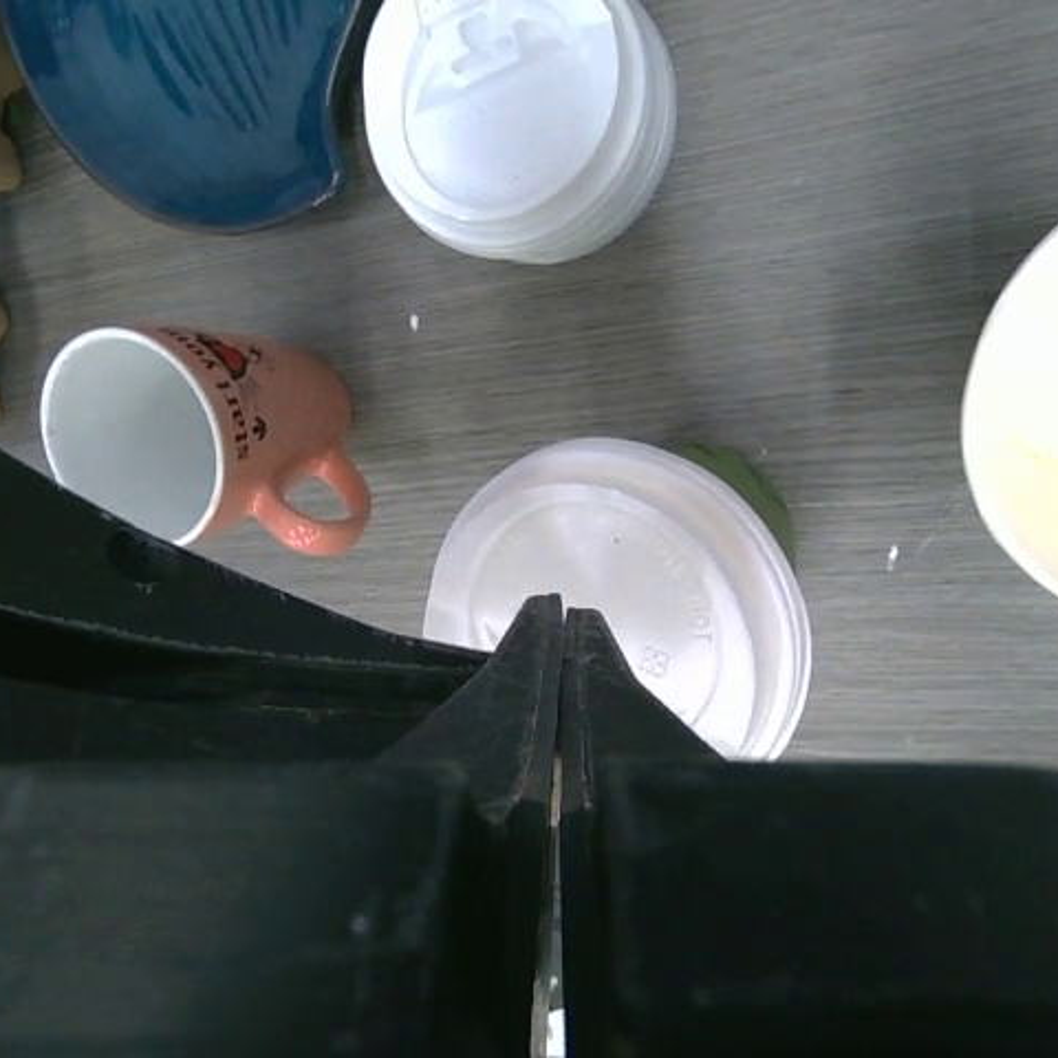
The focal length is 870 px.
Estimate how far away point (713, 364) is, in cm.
28.5
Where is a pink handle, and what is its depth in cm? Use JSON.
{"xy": [307, 534], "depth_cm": 26.8}
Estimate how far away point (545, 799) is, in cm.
7.8
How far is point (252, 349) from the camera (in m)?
0.280
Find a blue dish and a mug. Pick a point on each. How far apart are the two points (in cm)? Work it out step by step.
Blue dish: pixel (195, 104), depth ≈ 29.6 cm
Mug: pixel (186, 430), depth ≈ 30.9 cm
Difference across the image ≈ 11.2 cm
Depth difference = 30.9 − 29.6 = 1.3 cm
Distance = √(difference across the image² + depth difference²) = √(11.2² + 1.3²) = 11.3 cm
